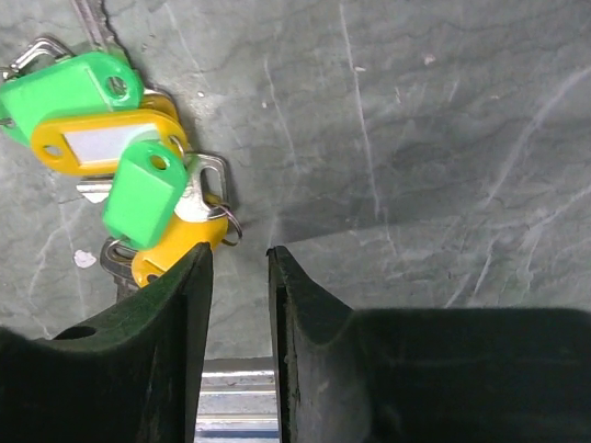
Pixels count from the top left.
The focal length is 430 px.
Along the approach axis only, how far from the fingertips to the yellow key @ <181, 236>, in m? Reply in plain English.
In the pointing direction, the distance still to close between the jaws and the yellow key @ <181, 236> is 0.005 m.
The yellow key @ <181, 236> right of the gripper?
nope
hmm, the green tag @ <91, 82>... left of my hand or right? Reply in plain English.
The green tag @ <91, 82> lies to the gripper's left.
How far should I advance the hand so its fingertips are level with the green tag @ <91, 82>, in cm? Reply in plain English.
Along the tool axis, the green tag @ <91, 82> sits beyond the tool tip by 2.0 cm.
